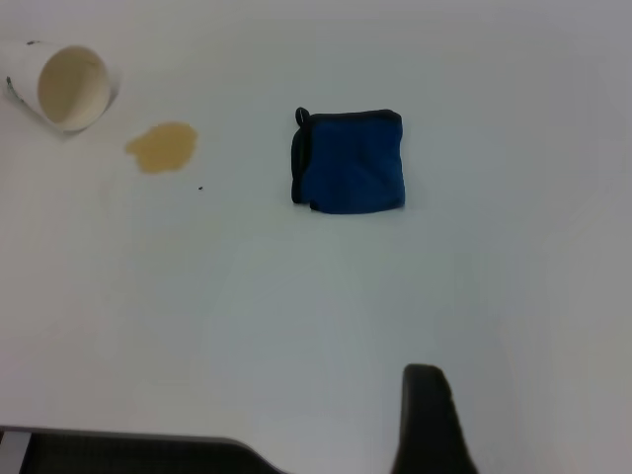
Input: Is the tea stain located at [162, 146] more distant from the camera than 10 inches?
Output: yes
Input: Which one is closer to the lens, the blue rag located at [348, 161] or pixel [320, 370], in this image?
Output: pixel [320, 370]
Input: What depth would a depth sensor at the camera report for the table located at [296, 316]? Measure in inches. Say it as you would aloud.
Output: twenty-one inches
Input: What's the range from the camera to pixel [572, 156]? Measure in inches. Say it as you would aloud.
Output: twenty-three inches
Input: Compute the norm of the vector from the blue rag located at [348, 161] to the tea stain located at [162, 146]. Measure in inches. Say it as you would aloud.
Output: eight inches
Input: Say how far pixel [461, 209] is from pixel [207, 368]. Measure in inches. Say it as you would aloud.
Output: eleven inches
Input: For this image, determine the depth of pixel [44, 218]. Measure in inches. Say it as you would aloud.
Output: twenty-four inches
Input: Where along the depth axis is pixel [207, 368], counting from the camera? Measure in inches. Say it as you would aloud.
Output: twenty inches
